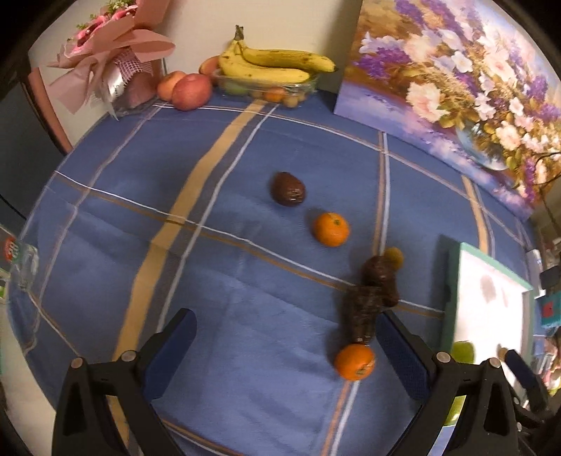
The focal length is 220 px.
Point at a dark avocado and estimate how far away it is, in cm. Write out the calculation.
Pixel: (288, 188)
Edges: (270, 181), (305, 198)
Size in pixels = sqrt((305 - 270)^2 + (198 - 181)^2) = 39 px
Actual size ≈ 4.3 cm
Distance from the camera = focal length * actual size / size in pixels = 220 * 4.3 / 39 = 24.3 cm
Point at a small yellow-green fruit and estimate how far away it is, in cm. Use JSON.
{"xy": [394, 257], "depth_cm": 20.5}
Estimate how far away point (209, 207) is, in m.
0.230
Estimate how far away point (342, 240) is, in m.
0.211
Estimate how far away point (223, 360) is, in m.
0.171
